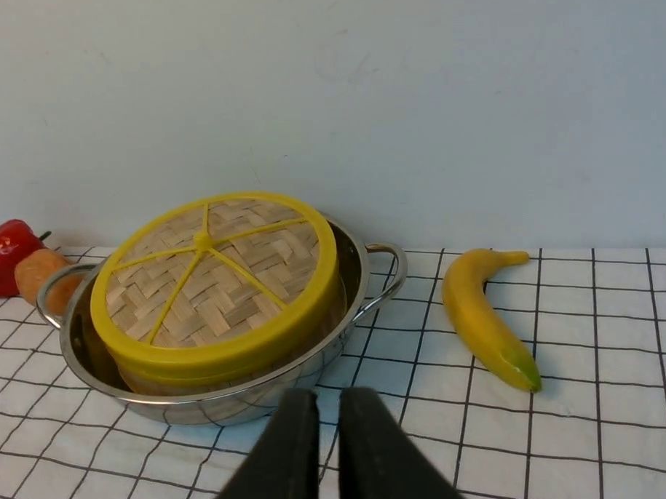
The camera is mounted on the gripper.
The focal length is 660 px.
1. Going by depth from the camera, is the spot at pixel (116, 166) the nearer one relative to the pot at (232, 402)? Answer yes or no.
no
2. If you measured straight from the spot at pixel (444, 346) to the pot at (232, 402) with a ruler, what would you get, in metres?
Estimated: 0.199 metres.
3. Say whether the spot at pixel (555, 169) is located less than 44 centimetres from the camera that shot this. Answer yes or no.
no
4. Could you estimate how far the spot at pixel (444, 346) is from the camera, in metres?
Maybe 0.587 metres.
